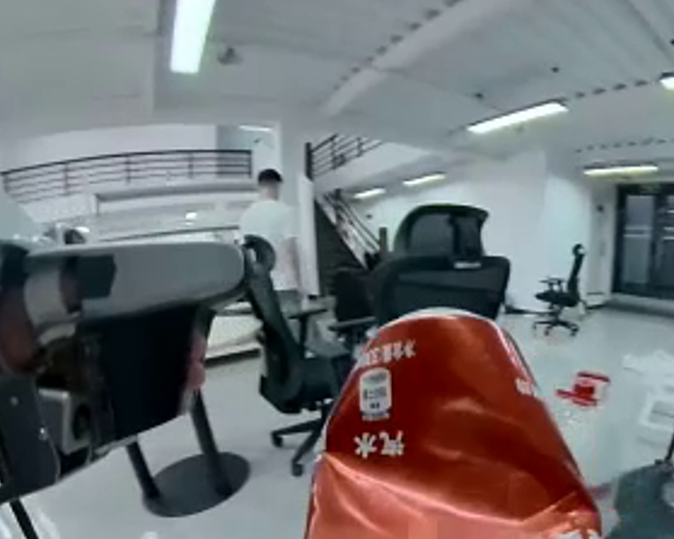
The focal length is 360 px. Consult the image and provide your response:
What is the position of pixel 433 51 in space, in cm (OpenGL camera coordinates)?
(65.8, 181.0, -290.2)

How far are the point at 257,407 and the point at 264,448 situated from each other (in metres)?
0.637

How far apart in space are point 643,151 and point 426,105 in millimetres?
3197

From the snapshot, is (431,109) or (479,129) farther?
(431,109)

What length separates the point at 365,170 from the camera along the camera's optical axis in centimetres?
684.4

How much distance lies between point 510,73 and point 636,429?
134.72 inches

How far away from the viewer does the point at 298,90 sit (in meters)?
4.220

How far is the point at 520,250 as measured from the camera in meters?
5.221

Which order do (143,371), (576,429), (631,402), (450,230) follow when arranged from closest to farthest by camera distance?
(143,371)
(576,429)
(450,230)
(631,402)

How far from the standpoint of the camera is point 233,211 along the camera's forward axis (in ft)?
25.196

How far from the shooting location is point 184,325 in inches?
8.02

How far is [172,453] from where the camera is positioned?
2061 mm

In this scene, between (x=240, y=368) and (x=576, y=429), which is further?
(x=240, y=368)

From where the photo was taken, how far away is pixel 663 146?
3897mm

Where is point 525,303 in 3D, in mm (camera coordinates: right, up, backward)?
(2893, -415, -5192)

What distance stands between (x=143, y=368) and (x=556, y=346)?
4161 millimetres

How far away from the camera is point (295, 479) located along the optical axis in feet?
5.321

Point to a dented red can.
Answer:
[450,501]
